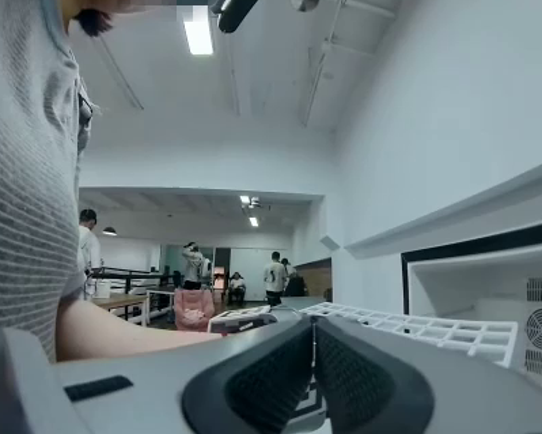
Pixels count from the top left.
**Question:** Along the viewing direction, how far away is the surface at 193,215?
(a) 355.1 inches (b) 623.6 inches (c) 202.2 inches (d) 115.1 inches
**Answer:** c

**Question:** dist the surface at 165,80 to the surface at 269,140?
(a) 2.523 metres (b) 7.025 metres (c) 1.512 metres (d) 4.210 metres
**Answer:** c

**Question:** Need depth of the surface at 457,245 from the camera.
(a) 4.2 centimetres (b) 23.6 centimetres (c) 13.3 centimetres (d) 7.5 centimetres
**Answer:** b

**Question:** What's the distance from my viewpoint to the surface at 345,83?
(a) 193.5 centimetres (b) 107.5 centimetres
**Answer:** a

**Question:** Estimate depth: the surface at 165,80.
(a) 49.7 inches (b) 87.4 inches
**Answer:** b

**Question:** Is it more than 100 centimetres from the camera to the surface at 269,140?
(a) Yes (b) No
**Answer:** a

